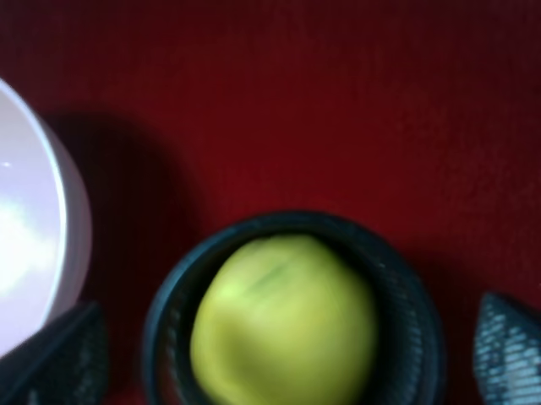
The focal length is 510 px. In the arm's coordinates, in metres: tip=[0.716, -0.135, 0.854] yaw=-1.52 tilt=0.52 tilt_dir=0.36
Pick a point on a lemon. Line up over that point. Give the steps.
Lemon: at (284, 330)
Spot straight below the gripper: (302, 320)
Gap right in the image ≈ -0.005 m
Gap up in the image ≈ -0.003 m
Image right, in the arm's axes = (cos(yaw), sin(yaw)) = (cos(-1.52), sin(-1.52)) = (0.051, -0.999)
Image up, in the arm's axes = (-sin(yaw), cos(yaw)) = (0.999, 0.051)
Move = gap right · image right + gap up · image up = -0.005 · (0.051, -0.999) + (-0.003) · (0.999, 0.051) = (-0.003, 0.005) m
New position = tip + move = (0.716, -0.135) + (-0.003, 0.005) = (0.713, -0.130) m
Length of the move = √((-0.003)² + 0.005²) = 0.006 m
Lined up before moving (within 0.02 m)? 0.006 < 0.02, so yes
